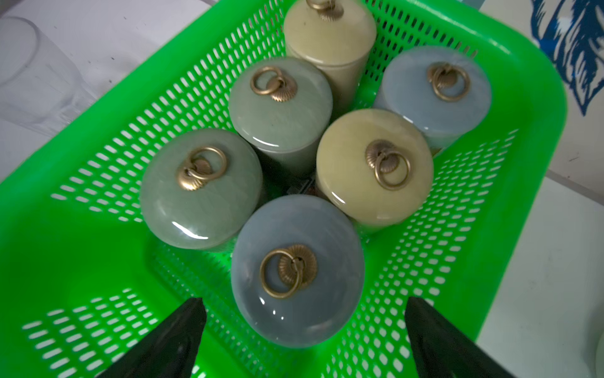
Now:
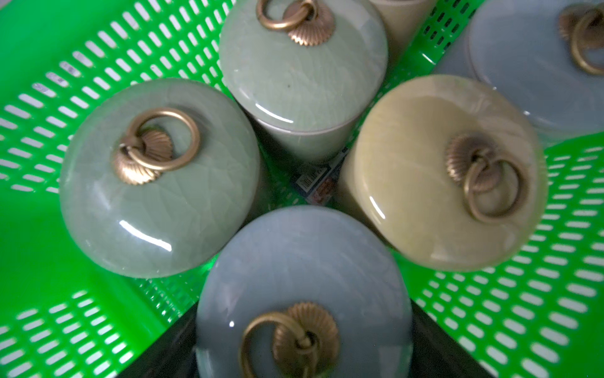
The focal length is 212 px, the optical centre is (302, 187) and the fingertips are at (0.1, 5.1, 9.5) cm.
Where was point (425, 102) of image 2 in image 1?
[353, 125]
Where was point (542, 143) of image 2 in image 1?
[425, 141]
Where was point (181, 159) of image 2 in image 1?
[217, 173]
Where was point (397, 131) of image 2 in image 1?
[338, 143]
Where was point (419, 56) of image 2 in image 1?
[369, 92]
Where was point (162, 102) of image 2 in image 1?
[202, 142]
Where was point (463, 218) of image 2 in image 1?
[379, 189]
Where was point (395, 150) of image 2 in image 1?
[338, 154]
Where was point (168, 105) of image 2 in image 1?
[206, 144]
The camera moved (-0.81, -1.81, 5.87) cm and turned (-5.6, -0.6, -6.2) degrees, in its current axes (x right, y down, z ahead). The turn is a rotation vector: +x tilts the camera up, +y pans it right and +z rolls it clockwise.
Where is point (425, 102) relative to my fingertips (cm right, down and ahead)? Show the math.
Same point in image 1: (353, 125)
Lens distortion: small
Without the rotation = (353, 125) rotated by (5.6, 0.6, 6.2) degrees = (365, 108)
Shift in x = 365 - 425 = -60 px
Pixels from centre = 365 - 302 = 63 px
Depth = (focal length * move right - pixels from centre * move ahead) / shift = (212 * (-0.81) - 63 * 5.87) / (-60) = (-171.72 - 369.81) / (-60) = -541.53 / (-60) = 9.0 cm
Right of the camera ~ 5.2 cm
Down from the camera ~ -3.3 cm
Offset = (right, down, depth) - fingertips = (5.2, -3.3, 9.0) - (0.1, 5.1, 9.5) = (5.1, -8.4, -0.5) cm
Would the fingertips close on that exact spot? no
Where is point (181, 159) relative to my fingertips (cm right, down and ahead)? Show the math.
Same point in image 1: (217, 173)
Lens distortion: small
Without the rotation = (217, 173) rotated by (5.6, 0.6, 6.2) degrees = (222, 143)
Shift in x = 222 - 181 = 41 px
Pixels from centre = 222 - 302 = -80 px
Depth = (focal length * move right - pixels from centre * move ahead) / shift = (212 * (-0.81) - (-80) * 5.87) / 41 = (-171.72 - (-469.6)) / 41 = 297.88 / 41 = 7.3 cm
Right of the camera = (x - centre x) * depth / focal length = (181 - 302) * 7.3 / 212 = -4.2 cm
Down from the camera = (y - centre y) * depth / focal length = (159 - 187) * 7.3 / 212 = -1.0 cm
Offset = (right, down, depth) - fingertips = (-4.2, -1.0, 7.3) - (0.1, 5.1, 9.5) = (-4.3, -6.1, -2.2) cm
Would the fingertips close on that exact spot? no
